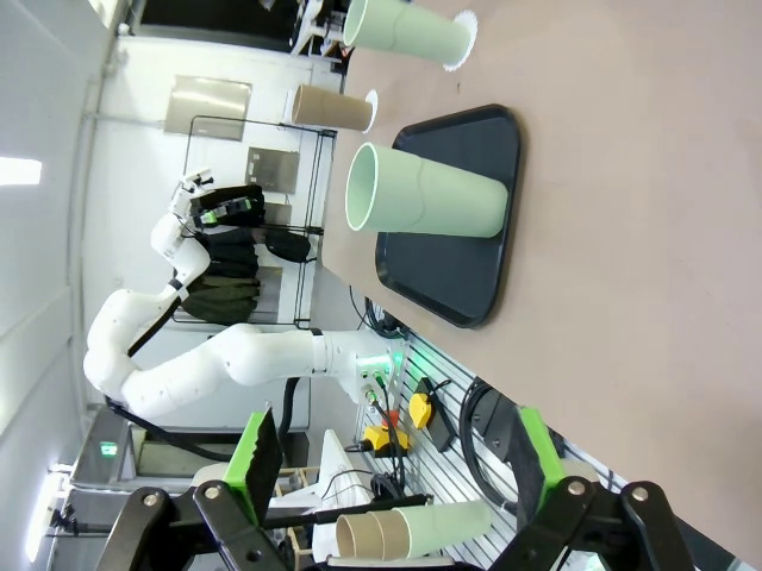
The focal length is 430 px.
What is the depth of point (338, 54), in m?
3.11
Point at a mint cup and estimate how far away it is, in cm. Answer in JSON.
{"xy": [400, 190], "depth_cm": 38.4}
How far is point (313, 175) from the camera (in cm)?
419.5
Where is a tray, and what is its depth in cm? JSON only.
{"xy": [450, 274], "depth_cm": 55.2}
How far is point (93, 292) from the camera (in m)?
3.74
